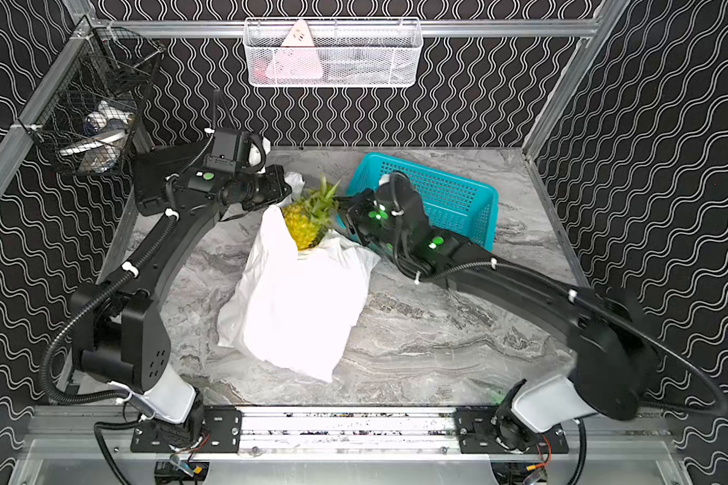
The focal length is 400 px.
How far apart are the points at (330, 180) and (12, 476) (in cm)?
91.7
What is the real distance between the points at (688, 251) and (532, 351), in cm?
34.0
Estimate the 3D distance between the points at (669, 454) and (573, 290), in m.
0.58
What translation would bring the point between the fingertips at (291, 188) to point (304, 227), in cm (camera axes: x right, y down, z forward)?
2.8, 7.8, -3.8
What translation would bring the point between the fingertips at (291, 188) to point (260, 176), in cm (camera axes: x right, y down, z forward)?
-4.9, -2.1, -10.9
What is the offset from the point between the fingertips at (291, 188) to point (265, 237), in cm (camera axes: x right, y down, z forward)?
-4.4, 9.3, -8.1
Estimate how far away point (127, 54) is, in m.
1.02
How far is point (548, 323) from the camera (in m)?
0.48
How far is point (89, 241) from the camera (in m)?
0.97
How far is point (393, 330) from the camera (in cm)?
88.8
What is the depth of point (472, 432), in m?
0.75
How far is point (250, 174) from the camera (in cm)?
72.3
